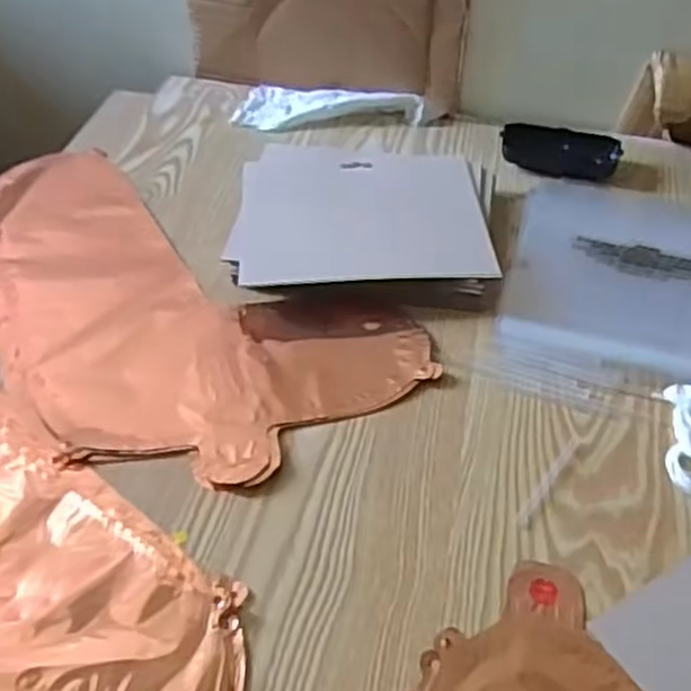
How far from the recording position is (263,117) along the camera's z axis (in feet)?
2.737

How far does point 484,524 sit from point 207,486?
0.549ft

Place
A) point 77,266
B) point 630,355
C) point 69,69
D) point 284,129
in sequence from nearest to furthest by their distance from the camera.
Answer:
point 630,355, point 77,266, point 284,129, point 69,69

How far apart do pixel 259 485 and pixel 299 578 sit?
0.068m

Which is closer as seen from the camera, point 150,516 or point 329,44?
point 150,516

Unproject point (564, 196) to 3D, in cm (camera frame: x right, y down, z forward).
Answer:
(19.7, -13.4, 72.2)

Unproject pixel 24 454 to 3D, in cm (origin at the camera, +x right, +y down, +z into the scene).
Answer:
(-19.7, 6.7, 52.3)

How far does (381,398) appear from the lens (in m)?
0.556

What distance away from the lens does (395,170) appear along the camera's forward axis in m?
0.709

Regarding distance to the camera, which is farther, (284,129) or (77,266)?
(284,129)

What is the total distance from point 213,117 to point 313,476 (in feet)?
1.537

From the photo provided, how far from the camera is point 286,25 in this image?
0.832 meters

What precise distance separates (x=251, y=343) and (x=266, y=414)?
7.3cm

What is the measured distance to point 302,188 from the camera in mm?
695

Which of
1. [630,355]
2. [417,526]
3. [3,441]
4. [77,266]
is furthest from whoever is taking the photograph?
[77,266]

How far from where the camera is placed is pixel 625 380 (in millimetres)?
560

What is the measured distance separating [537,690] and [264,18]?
0.685 meters

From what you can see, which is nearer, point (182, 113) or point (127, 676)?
point (127, 676)

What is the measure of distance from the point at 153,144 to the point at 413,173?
0.871ft

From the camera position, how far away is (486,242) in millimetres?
643

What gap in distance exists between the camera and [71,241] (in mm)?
689

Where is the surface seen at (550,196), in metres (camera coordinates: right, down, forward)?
(0.185, -0.134, 0.722)

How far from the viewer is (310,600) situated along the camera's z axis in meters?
0.451
